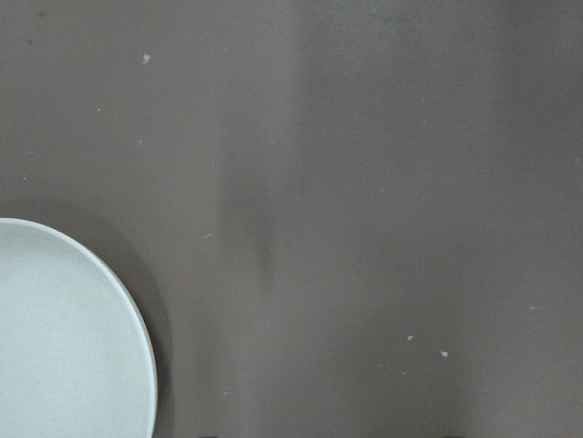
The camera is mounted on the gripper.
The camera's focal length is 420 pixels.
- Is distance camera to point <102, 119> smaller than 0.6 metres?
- yes
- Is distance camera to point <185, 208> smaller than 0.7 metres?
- yes
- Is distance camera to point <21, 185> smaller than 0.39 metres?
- yes
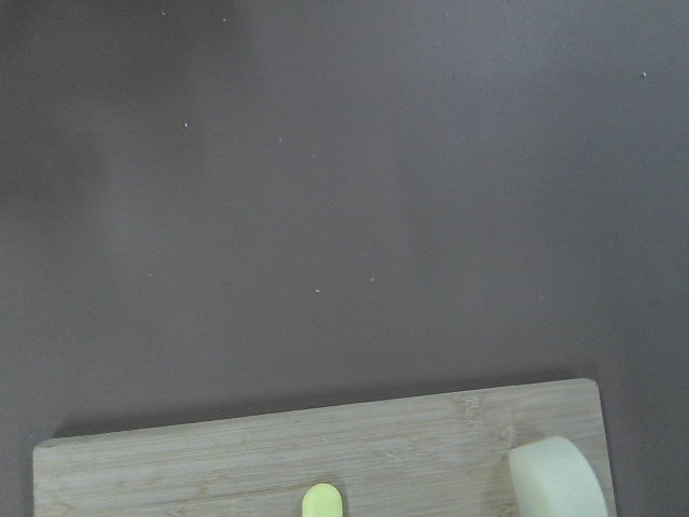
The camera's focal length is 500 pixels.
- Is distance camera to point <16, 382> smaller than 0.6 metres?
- yes
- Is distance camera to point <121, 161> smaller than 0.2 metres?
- no
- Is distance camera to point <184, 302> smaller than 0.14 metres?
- no
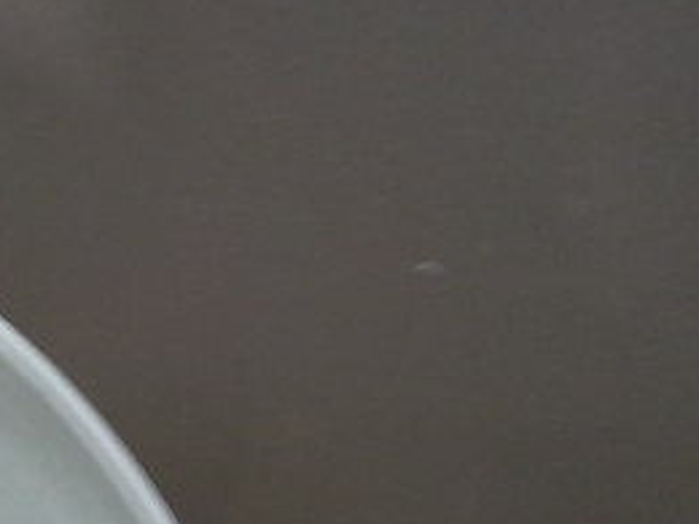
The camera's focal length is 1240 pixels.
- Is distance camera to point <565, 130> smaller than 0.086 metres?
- no
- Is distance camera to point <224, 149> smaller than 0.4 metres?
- yes
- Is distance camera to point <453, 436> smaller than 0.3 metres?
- yes
